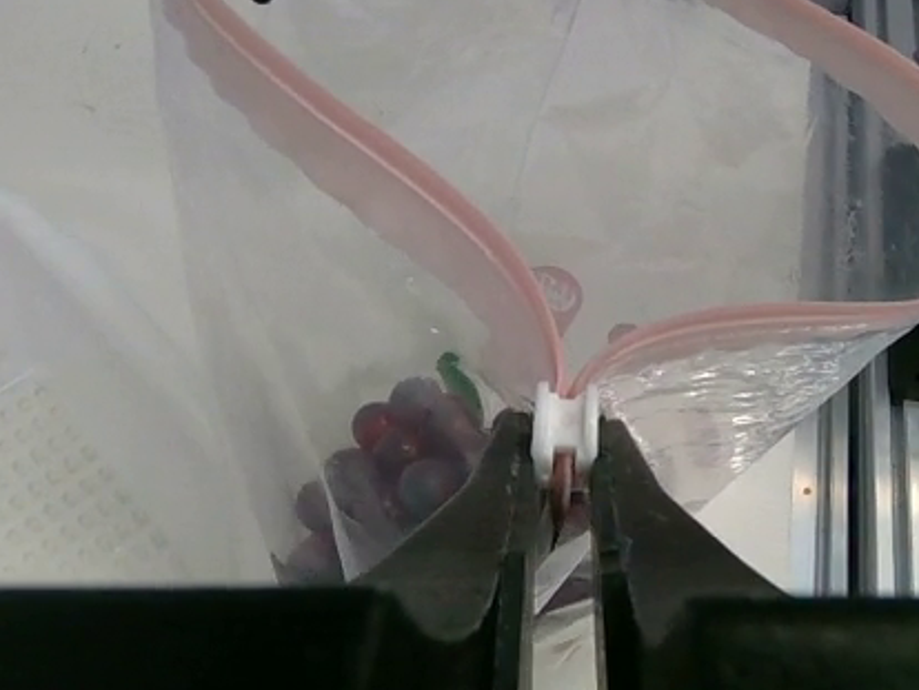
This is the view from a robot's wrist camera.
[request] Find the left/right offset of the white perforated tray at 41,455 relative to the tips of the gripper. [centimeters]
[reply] left by 27.5
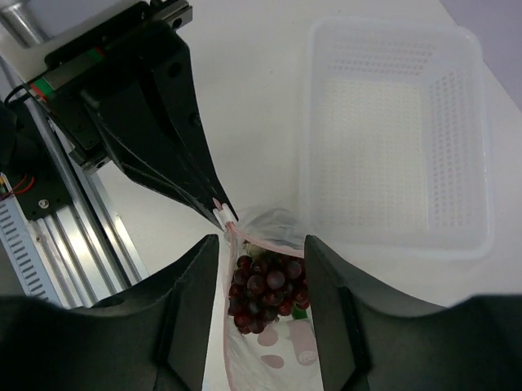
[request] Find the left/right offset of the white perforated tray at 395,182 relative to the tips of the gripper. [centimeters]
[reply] right by 22.2
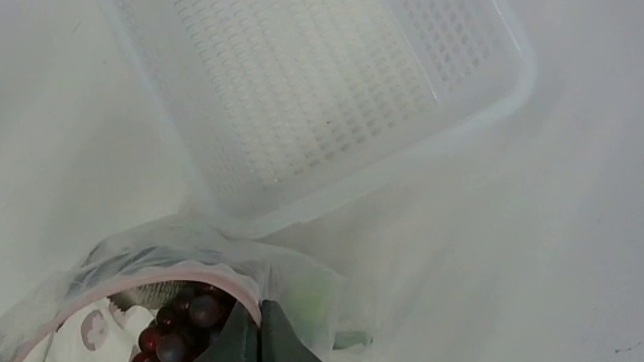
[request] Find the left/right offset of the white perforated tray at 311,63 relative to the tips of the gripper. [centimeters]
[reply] right by 4.7
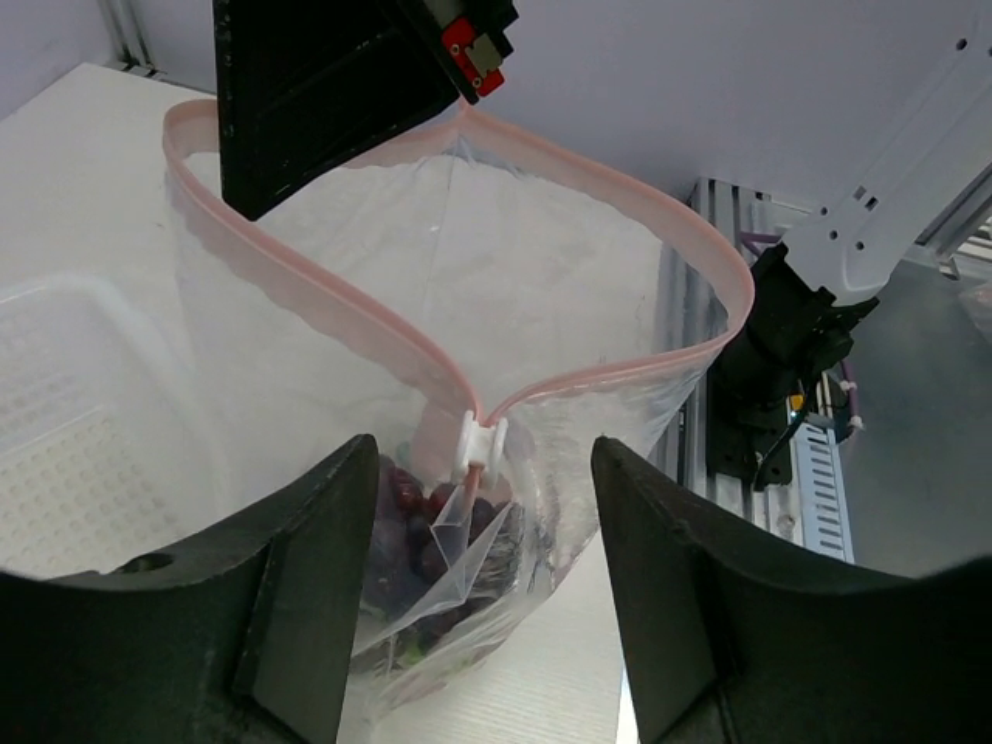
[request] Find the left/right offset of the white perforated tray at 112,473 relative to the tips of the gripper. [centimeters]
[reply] left by 27.0
